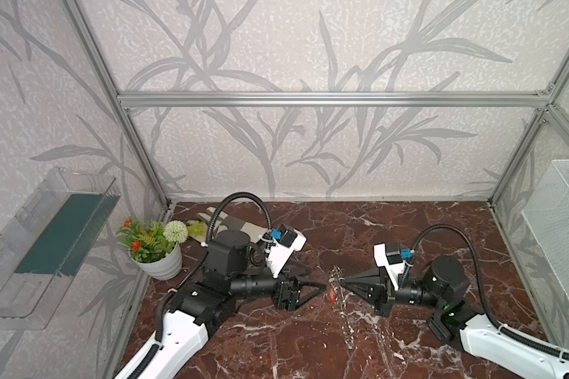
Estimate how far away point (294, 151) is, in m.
1.13
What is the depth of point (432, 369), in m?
0.86
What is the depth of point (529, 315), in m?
0.96
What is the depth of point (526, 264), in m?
1.12
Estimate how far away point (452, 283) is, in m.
0.59
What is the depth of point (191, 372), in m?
0.86
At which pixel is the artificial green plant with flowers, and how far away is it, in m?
(150, 241), 0.884 m
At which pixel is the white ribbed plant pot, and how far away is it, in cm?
(165, 268), 97.4 cm
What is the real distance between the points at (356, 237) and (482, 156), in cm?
50.1
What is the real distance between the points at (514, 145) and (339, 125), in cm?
57.5
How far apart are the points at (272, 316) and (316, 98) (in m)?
0.62
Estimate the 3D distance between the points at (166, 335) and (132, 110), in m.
0.79
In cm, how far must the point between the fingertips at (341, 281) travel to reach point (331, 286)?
2.2
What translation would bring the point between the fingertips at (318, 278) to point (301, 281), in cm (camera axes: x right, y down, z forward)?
-3.0, -0.6, -7.7
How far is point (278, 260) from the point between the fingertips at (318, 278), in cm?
11.1
